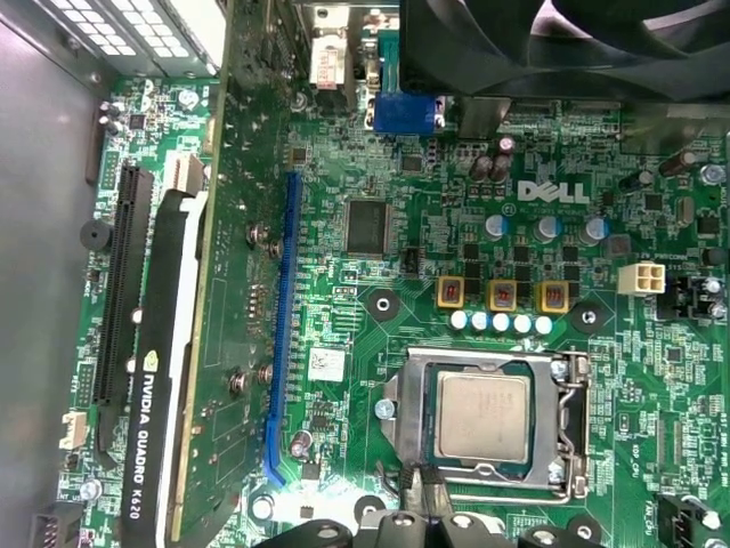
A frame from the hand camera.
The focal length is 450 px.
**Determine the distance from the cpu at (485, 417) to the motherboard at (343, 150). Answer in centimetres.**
Close to 11.3 centimetres.

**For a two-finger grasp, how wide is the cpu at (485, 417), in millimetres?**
It's about 32 millimetres across.

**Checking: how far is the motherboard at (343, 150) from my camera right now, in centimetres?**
The motherboard at (343, 150) sits about 17.6 centimetres away.

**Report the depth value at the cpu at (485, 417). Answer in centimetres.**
Approximately 15.9 centimetres.

